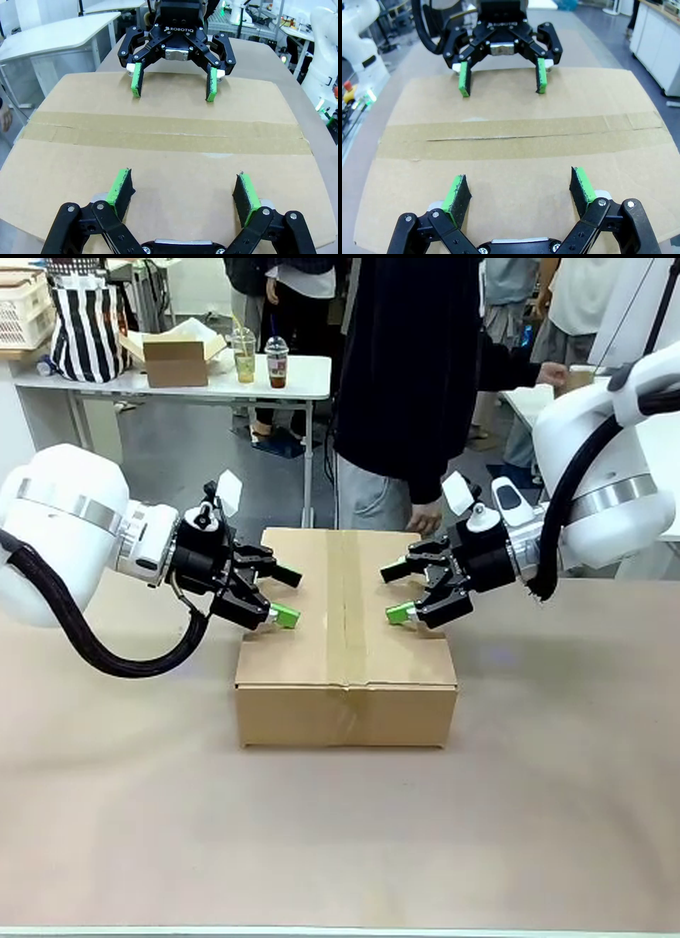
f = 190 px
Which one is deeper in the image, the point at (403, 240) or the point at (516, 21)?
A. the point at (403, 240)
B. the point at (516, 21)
B

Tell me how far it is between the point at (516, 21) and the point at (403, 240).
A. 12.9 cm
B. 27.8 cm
B

